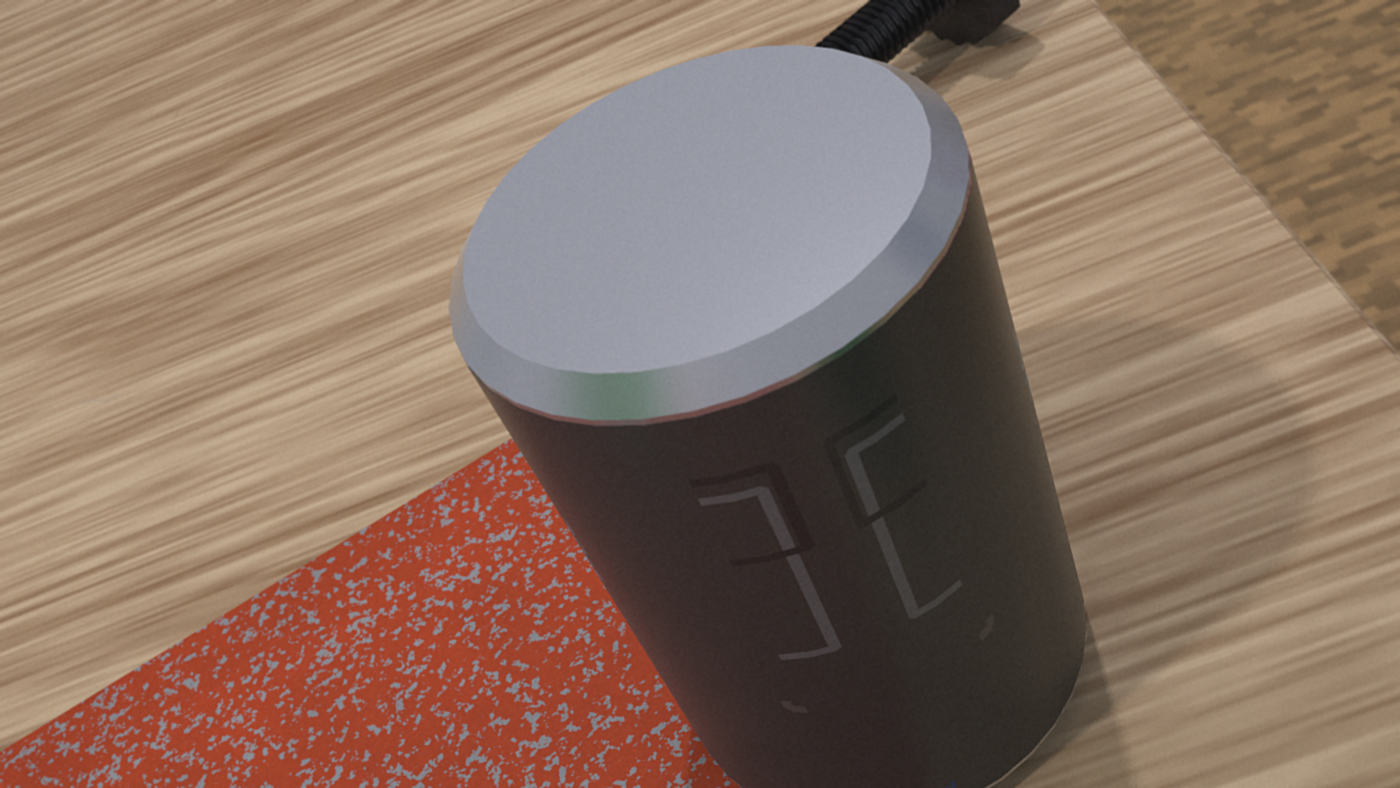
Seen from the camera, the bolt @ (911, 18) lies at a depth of 374mm.
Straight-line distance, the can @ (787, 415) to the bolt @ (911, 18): 225mm.
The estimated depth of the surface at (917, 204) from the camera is 180mm.
